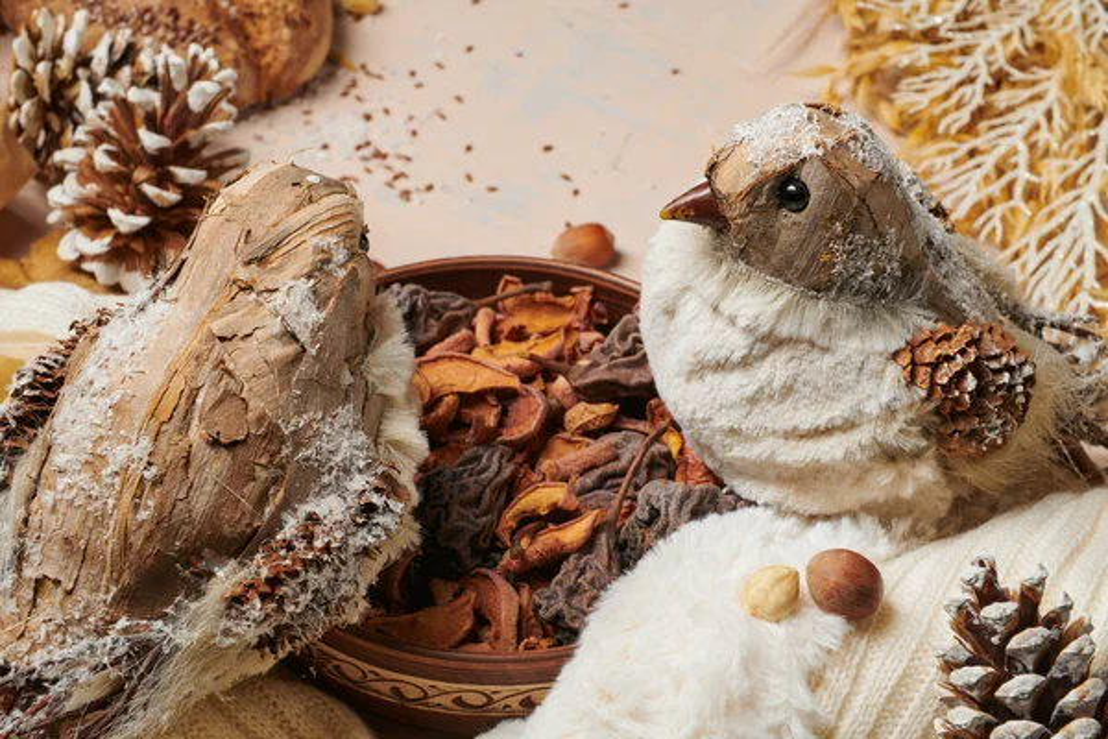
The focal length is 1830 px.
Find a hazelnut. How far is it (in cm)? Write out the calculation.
Pixel: (844, 582)
Edge pixels: (809, 562), (879, 605)
Apparent span = sqrt((879 - 809)^2 + (605 - 562)^2) = 82 px
Actual span: about 2.0 cm
Depth = focal length * actual span / apparent span = 1830 * 2.0 / 82 = 44.6 cm
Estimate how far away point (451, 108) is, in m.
0.707
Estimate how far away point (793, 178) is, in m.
0.445
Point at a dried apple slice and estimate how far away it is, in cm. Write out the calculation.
Pixel: (431, 623)
Edge pixels: (370, 629), (473, 616)
Apparent span = sqrt((473 - 370)^2 + (629 - 616)^2) = 104 px
Actual span: about 2.8 cm
Depth = focal length * actual span / apparent span = 1830 * 2.8 / 104 = 49.3 cm
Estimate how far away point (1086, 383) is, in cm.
47.8
